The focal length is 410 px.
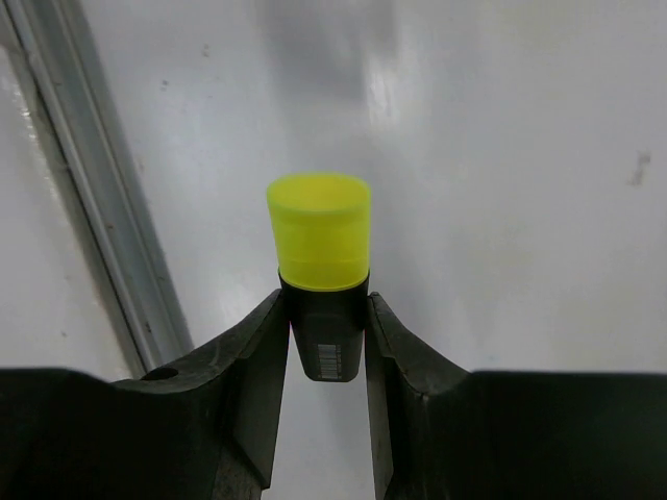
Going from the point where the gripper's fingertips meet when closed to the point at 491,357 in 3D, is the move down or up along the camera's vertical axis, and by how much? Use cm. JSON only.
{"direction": "down", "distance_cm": 7.6}

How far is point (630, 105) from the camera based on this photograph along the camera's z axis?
294 mm

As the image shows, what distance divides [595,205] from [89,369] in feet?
1.502

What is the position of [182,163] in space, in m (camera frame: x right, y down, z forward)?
(-0.128, -0.067, 0.326)

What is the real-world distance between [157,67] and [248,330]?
28.8 cm

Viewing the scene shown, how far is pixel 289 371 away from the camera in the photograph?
77 millimetres

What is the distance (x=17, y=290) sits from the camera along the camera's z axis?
0.359 meters

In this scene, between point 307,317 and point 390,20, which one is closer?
point 307,317

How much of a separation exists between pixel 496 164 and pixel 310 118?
0.146 metres

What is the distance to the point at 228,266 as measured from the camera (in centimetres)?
34.5

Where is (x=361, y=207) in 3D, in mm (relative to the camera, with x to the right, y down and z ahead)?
(5, -10, 107)

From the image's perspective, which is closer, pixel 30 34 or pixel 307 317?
pixel 307 317

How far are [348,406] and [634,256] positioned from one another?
0.370 metres

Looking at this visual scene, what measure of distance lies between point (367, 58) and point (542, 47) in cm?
12.5

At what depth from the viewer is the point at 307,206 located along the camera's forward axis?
10.3cm

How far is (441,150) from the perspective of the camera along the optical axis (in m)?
0.311

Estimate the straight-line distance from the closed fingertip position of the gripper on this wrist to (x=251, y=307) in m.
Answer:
0.219

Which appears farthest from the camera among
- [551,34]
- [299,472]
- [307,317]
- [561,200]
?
[561,200]

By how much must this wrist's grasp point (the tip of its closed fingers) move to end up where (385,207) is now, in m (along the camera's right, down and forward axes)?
(0.039, -0.050, 0.175)

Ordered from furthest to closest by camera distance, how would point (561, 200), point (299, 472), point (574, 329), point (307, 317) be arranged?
point (574, 329) → point (561, 200) → point (307, 317) → point (299, 472)

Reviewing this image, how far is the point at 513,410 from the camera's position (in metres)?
0.032

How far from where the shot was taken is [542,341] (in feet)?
1.127

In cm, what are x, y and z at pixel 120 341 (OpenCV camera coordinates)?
(-20.2, 8.6, 36.9)

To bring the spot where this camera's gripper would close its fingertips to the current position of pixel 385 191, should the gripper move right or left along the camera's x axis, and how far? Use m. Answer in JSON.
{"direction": "right", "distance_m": 0.039}

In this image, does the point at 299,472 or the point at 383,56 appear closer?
the point at 299,472

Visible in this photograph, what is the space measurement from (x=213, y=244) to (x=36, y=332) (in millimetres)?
191

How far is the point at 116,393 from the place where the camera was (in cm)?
3.3
